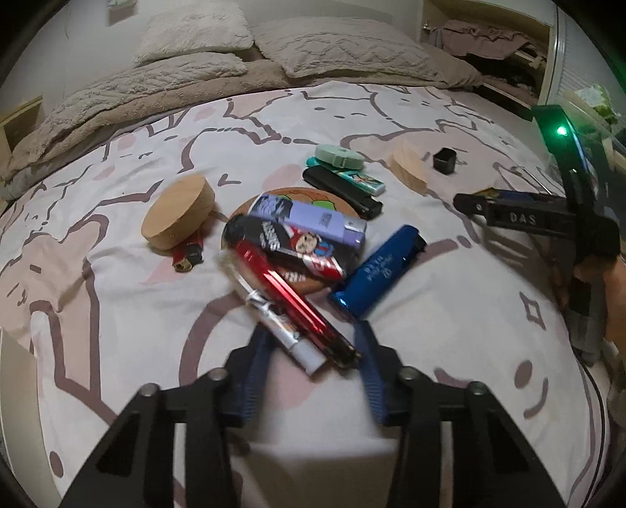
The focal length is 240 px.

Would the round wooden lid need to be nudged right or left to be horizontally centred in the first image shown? Right
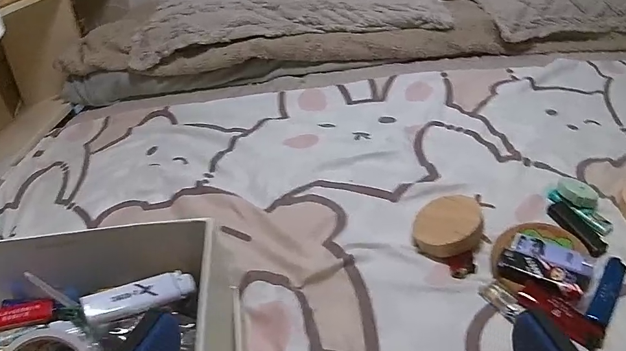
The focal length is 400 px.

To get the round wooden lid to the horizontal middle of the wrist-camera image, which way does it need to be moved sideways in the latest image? Left
